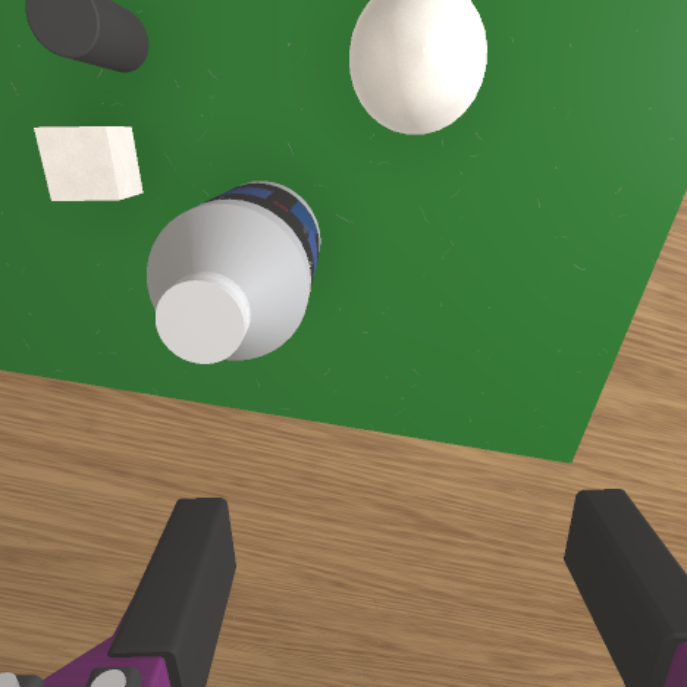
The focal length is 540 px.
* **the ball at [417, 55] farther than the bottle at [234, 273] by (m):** 0.04
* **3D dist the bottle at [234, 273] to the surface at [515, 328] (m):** 0.22
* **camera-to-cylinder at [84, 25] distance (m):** 0.24
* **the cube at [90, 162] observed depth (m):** 0.29
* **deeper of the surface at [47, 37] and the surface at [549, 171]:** surface at [549, 171]
